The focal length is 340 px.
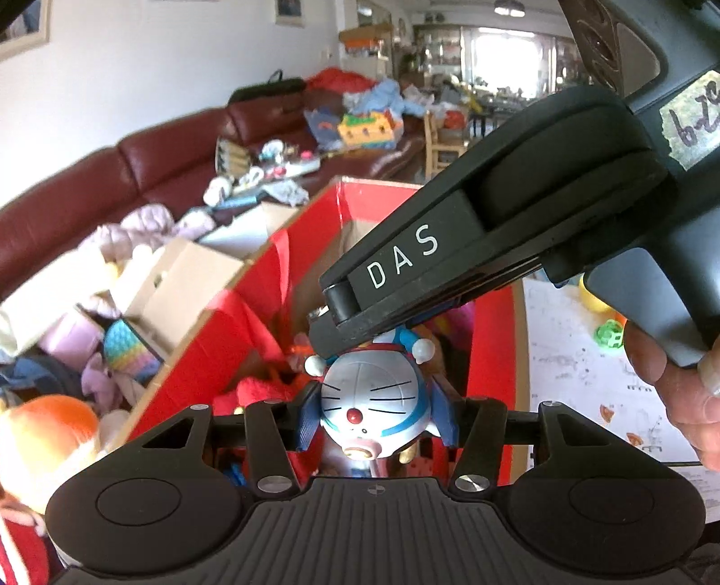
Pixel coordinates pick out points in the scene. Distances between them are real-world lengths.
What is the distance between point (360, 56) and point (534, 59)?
2.702 m

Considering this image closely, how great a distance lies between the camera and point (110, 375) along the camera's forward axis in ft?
1.614

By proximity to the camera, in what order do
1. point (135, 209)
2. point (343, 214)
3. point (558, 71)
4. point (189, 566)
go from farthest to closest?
1. point (558, 71)
2. point (135, 209)
3. point (343, 214)
4. point (189, 566)

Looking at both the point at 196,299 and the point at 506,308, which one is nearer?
the point at 506,308

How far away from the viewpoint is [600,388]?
439 millimetres

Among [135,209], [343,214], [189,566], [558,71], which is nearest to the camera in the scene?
[189,566]

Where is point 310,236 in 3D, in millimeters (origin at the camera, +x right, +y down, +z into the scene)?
(-85, -90, 438)

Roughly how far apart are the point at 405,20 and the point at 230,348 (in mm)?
5199

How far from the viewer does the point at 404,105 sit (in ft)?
7.765

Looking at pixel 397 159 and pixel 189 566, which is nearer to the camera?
pixel 189 566

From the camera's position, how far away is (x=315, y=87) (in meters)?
2.187

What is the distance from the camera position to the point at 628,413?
39.3 cm

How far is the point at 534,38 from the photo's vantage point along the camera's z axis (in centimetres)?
318.4

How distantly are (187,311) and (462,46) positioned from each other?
16.681ft

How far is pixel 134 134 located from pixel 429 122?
2175 millimetres

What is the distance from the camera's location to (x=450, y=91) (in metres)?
3.475

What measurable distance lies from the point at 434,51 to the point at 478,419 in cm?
529.3

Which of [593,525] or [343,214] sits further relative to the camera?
[343,214]

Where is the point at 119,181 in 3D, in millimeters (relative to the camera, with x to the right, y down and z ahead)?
(-990, -479, 963)

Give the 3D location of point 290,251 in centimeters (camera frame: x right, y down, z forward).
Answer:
(-10.2, -6.4, 39.7)

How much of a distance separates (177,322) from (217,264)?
13.5cm

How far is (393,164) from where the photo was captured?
1.890 metres

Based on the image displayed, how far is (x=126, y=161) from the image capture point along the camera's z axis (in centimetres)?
98.5
